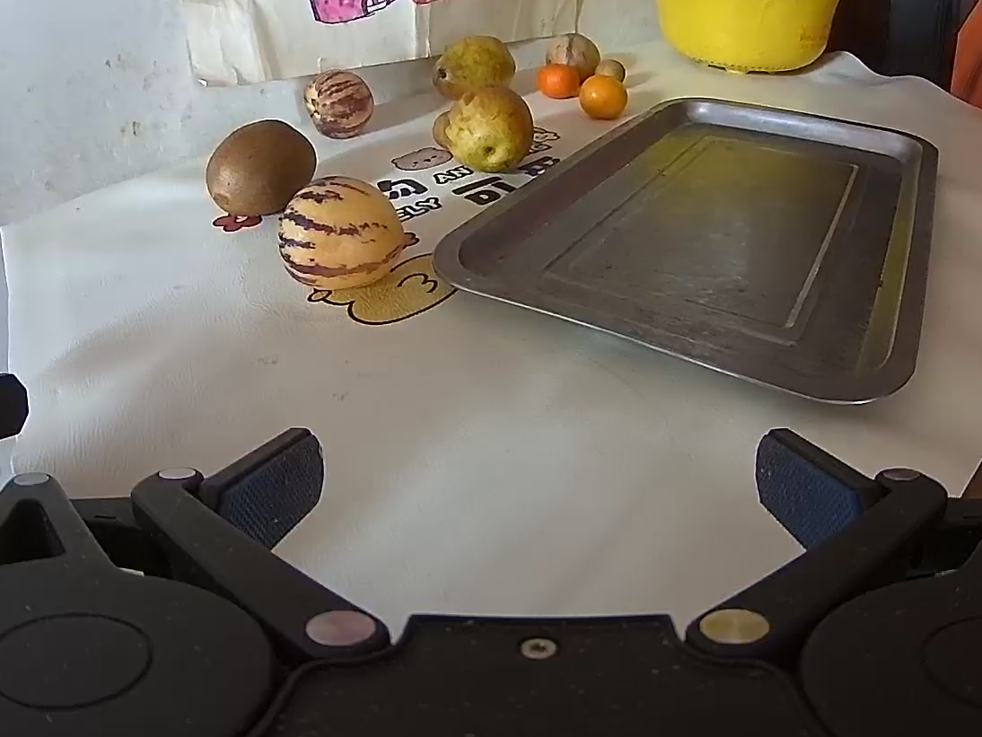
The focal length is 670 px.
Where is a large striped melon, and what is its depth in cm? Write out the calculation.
Pixel: (339, 235)
Edge pixels: (279, 244), (398, 220)
Size in the image = √((398 − 279)² + (244 − 220)²) = 121 px
True size ≈ 5.3 cm
Depth = focal length × true size / size in the image = 670 × 5.3 / 121 = 29.3 cm
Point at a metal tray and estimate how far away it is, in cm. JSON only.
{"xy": [758, 243], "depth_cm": 32.3}
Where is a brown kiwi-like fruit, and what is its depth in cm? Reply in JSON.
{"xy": [264, 162], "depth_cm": 34.8}
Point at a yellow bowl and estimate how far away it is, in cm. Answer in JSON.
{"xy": [738, 21], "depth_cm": 55.3}
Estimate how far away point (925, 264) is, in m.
0.27
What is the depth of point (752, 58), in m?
0.58
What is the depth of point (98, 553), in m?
0.06
